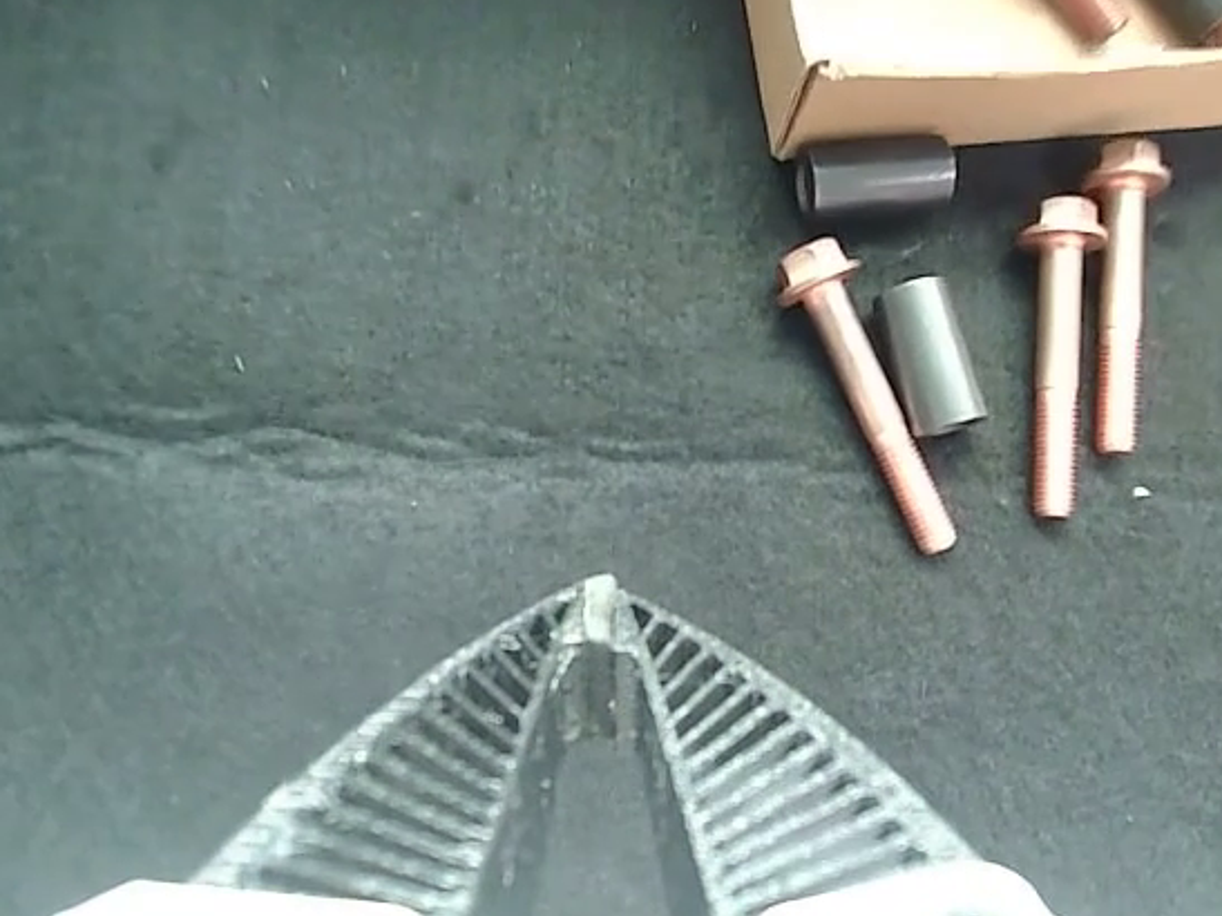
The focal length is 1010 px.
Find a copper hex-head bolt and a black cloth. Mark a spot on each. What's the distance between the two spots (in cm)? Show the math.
Copper hex-head bolt: at (816, 269), depth ≈ 21.7 cm
Black cloth: at (394, 229), depth ≈ 22.6 cm
Difference in the image plane ≈ 9.3 cm
Depth difference = 22.6 − 21.7 = 0.9 cm
Distance = √(difference in the image plane² + depth difference²) = √(9.3² + 0.9²) = 9.3 cm
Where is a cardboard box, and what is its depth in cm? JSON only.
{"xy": [901, 30], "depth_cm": 24.3}
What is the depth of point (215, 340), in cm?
21.7
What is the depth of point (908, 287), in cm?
22.1
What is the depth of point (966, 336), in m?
0.236
